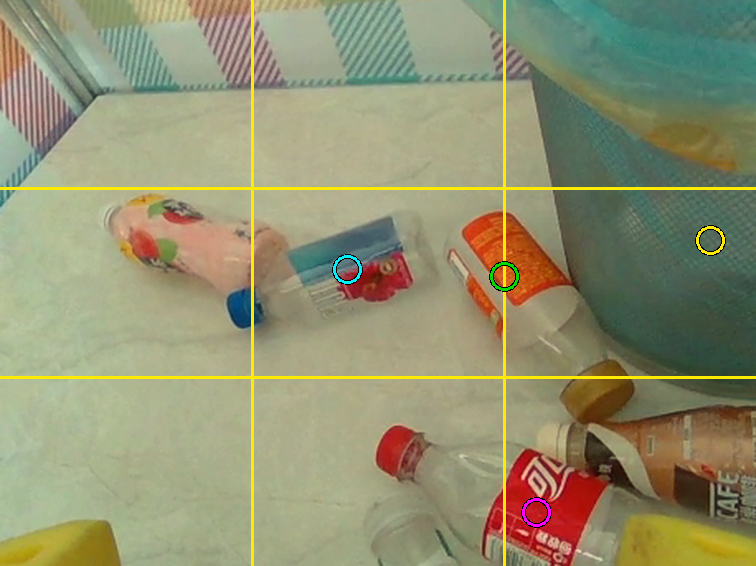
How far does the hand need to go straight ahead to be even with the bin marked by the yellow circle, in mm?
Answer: 203 mm
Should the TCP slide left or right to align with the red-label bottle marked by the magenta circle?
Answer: Right
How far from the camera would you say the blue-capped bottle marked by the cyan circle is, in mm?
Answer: 476 mm
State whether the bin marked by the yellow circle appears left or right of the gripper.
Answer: Right
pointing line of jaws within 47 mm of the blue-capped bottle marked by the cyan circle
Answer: No
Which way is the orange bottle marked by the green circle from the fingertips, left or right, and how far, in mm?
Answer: 92 mm to the right
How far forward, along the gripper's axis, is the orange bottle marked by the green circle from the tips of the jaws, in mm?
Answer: 315 mm
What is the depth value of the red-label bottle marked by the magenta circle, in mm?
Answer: 319 mm
